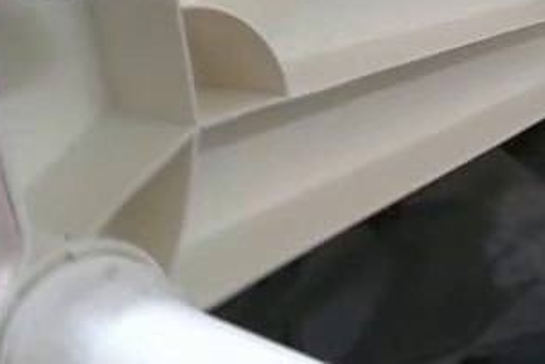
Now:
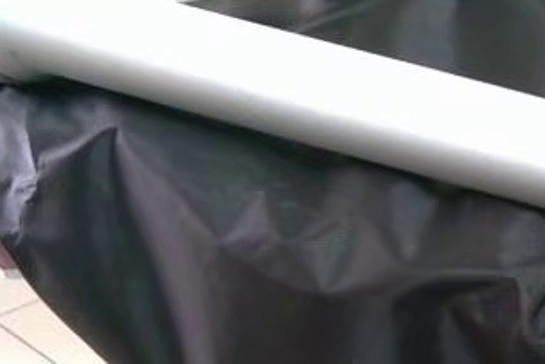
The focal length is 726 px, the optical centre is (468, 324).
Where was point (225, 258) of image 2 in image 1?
out of view
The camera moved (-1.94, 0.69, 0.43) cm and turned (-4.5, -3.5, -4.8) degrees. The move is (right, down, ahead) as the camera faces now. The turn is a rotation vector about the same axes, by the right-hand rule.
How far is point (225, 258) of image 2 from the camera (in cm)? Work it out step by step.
Same point in image 1: out of view, so can't triangulate
Estimated depth ≈ 19.3 cm
